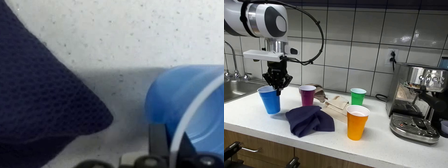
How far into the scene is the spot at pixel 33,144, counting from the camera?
27.9 cm
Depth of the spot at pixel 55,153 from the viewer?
29.4 cm
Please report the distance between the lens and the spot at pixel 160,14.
28.1 cm
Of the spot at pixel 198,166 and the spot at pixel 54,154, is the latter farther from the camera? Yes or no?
yes
